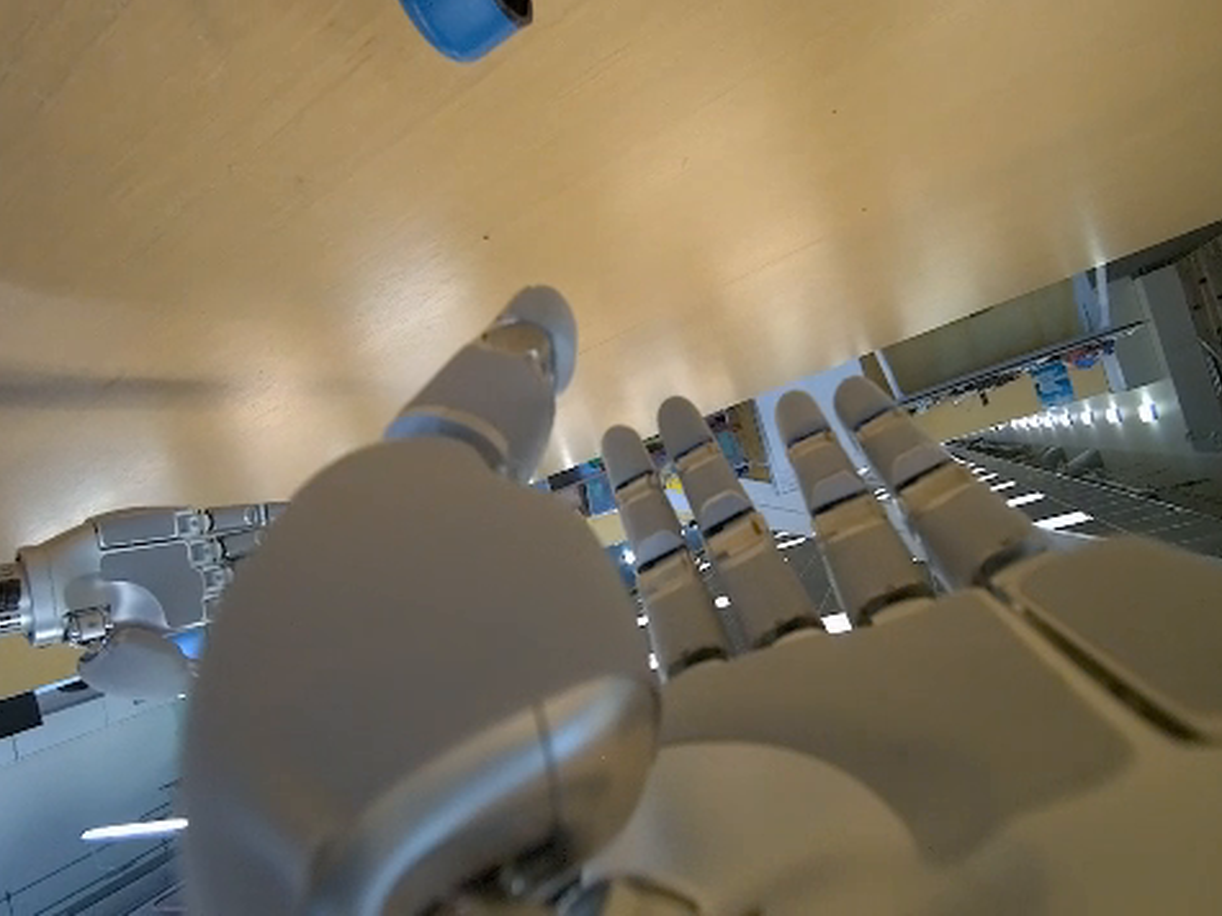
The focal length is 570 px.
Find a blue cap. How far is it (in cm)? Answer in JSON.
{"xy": [466, 32], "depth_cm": 19.5}
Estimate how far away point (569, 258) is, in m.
0.45
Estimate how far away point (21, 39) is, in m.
0.19
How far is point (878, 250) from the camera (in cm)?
65.2
